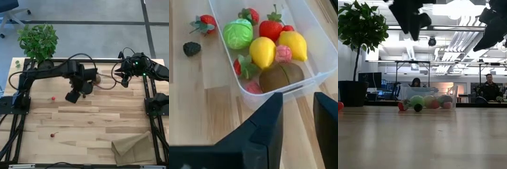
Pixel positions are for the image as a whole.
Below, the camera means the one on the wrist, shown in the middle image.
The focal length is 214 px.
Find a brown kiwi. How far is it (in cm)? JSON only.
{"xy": [281, 76], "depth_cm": 30.1}
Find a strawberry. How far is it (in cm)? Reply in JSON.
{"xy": [203, 25], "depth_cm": 35.2}
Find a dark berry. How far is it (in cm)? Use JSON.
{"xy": [191, 48], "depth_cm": 33.6}
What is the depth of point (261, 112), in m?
0.080
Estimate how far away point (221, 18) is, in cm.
39.4
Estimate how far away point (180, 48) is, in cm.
35.2
